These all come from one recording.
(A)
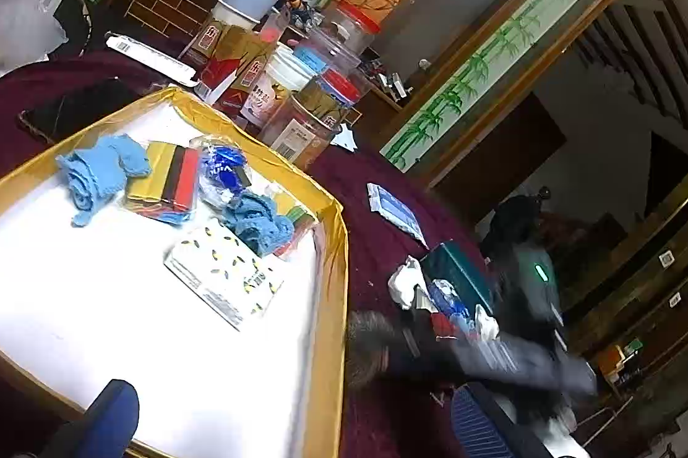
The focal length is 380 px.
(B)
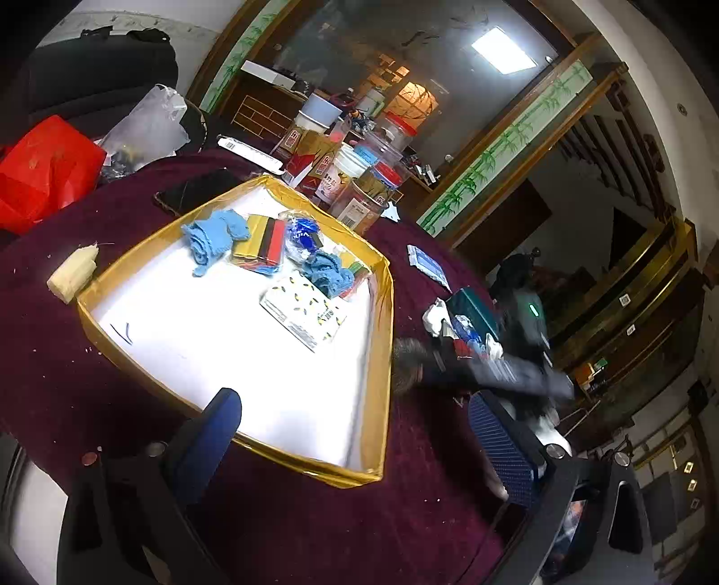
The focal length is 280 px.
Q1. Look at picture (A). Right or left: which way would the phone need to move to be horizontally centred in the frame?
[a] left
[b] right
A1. b

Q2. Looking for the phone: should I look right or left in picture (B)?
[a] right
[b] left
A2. b

